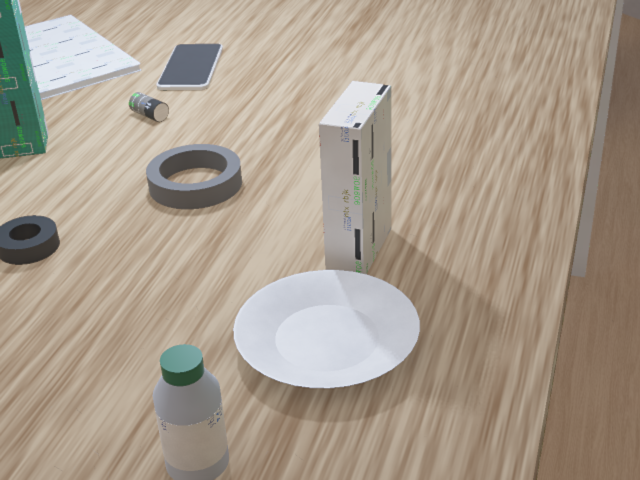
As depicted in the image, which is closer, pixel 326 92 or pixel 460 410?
pixel 460 410

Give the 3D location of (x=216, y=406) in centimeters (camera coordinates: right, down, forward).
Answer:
(-7.4, 11.9, 68.1)

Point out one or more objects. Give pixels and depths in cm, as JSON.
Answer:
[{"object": "bottle", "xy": [190, 416], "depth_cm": 66.8}, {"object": "plate", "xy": [326, 328], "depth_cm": 84.5}]

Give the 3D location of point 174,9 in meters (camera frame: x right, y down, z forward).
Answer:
(-0.236, -0.374, 1.545)

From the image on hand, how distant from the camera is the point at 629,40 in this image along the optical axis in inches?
127.30

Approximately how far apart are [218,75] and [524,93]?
0.416 metres

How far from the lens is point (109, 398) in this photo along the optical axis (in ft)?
2.583

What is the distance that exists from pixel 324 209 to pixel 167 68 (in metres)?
0.539

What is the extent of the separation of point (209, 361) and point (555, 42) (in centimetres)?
79.9

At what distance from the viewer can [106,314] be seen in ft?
2.893

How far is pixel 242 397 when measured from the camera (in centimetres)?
78.2

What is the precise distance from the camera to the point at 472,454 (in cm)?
72.0

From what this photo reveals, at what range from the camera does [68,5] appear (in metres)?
1.582

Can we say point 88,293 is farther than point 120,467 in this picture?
Yes

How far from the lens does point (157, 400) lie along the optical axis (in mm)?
675

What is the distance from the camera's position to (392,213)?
39.61 inches

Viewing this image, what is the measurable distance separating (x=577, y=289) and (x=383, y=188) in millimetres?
1286

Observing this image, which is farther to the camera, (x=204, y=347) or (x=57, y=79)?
(x=57, y=79)
